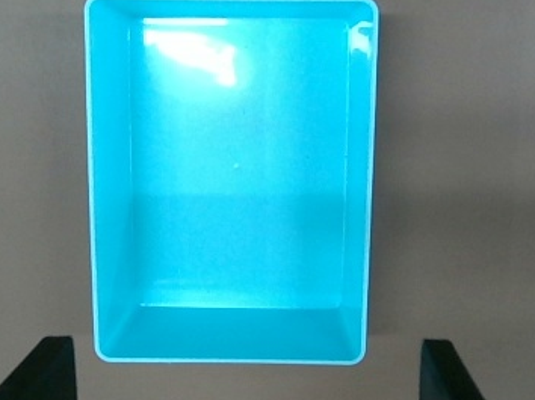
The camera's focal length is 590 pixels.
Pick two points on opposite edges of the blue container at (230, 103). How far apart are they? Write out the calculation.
Physical size ≈ 24.6 cm
Opposite edges: (89, 177), (370, 180)
Apparent size = √((370 - 89)² + (180 - 177)²) = 281 px
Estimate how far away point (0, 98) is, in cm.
59.0
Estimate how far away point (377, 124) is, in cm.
59.6
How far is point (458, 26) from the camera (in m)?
0.583
